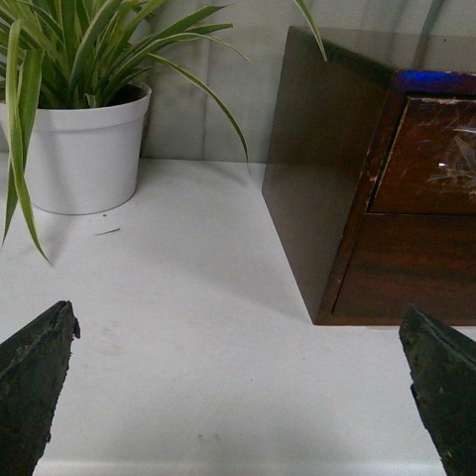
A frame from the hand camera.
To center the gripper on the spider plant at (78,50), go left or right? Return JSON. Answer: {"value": "left"}
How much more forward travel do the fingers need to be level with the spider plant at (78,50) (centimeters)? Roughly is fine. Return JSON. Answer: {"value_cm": 33}
